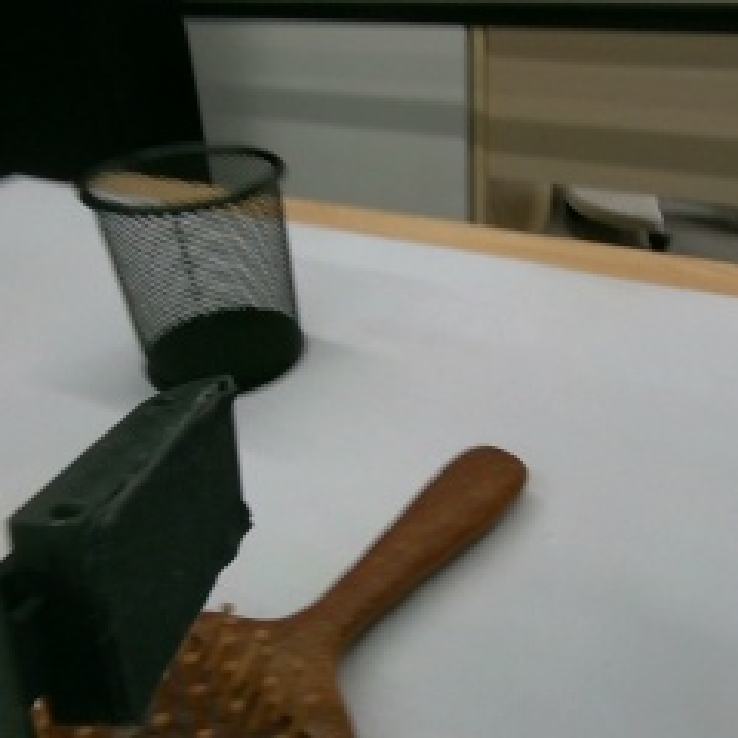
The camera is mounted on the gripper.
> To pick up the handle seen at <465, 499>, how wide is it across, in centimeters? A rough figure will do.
2 centimeters
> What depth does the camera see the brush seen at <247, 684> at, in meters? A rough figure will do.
0.17 meters
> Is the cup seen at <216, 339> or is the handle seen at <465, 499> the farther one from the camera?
the cup
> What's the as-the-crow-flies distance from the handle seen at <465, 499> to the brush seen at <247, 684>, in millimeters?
93 millimeters
